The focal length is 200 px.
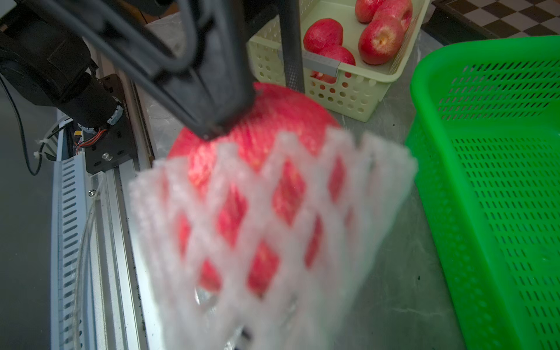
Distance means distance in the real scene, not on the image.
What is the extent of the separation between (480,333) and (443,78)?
22.2 cm

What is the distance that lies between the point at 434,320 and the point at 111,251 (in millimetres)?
364

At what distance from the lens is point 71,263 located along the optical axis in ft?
0.793

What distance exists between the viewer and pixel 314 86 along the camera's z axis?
283 mm

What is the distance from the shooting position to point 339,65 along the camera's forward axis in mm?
233

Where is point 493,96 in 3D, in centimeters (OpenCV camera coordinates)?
(26.4, -8.4, 23.5)

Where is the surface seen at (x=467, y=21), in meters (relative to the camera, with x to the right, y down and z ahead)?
(0.312, -0.225, 0.315)

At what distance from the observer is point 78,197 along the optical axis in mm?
279

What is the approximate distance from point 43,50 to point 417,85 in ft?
1.347

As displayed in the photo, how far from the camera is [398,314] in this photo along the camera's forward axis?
193mm

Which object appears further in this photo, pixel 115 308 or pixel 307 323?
pixel 115 308

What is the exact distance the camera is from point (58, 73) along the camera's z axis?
0.804ft

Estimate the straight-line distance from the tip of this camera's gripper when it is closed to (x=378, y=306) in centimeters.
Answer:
16.6

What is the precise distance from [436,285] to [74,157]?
510 mm

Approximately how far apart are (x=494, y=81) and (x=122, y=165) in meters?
0.497

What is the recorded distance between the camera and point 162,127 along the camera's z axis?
32.4cm

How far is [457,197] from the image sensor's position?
14.1cm

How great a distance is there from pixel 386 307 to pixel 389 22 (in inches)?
13.84

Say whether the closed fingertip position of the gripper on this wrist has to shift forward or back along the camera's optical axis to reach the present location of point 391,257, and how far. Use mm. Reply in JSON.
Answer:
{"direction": "forward", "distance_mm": 120}

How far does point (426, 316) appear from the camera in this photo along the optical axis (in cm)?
19.1

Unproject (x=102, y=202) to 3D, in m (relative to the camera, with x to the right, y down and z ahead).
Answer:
(-0.240, 0.041, 0.274)

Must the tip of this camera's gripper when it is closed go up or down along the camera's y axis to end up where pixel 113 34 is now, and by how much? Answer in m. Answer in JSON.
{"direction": "up", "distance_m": 0.085}

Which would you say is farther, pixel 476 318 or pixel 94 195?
pixel 94 195

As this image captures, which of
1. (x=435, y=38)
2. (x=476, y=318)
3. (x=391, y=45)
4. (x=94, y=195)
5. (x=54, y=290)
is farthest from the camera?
(x=435, y=38)

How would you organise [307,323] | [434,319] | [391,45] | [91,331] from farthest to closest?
[391,45], [91,331], [434,319], [307,323]

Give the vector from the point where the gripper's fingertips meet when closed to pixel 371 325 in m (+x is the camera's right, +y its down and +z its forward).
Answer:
(0.095, 0.090, 0.097)

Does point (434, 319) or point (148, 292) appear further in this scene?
point (148, 292)
